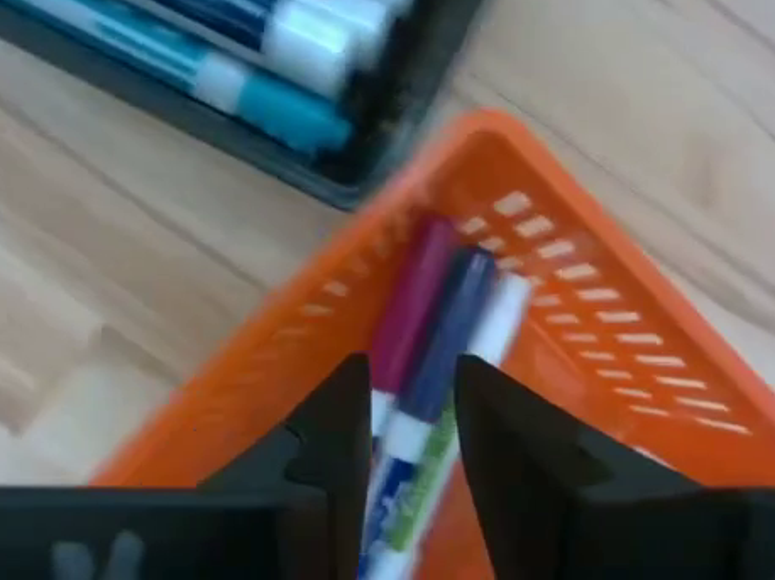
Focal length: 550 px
Relative to the camera, the marker at pixel (410, 464) sits at a depth of 5.2 in.
In the end effector frame, the vertical misalignment between the approach axis and the marker at pixel (410, 464) is 1.3 in down.
